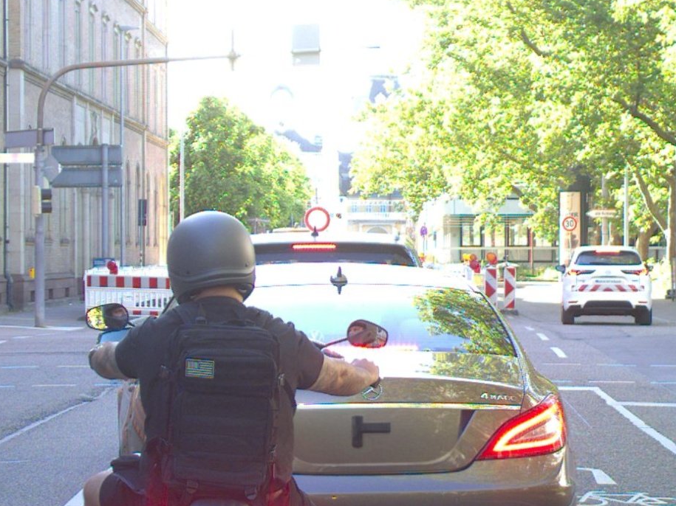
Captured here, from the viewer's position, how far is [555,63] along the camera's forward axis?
76.5m

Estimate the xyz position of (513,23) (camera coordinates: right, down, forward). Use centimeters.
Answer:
(531, -687, 7634)

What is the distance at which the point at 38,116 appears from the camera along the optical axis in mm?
60918

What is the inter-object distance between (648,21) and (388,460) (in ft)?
198

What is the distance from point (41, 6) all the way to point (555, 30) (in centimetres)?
2017

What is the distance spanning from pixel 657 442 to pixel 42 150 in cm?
4252

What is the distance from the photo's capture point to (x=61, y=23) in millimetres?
64516

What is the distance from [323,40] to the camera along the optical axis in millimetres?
52003

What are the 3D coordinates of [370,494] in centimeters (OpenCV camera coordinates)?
(13, 93, 973)

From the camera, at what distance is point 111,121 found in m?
74.2

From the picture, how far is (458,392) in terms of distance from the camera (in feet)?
31.8

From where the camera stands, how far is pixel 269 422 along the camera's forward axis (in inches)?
279

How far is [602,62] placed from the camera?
231 ft

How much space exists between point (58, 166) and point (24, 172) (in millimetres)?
3627

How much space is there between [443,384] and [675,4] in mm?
51052

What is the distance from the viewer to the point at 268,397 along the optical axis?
23.0 feet

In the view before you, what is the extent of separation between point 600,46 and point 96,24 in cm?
1432

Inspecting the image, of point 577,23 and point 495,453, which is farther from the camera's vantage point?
point 577,23

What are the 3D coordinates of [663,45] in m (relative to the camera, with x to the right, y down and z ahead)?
(9.01, -5.71, 69.96)
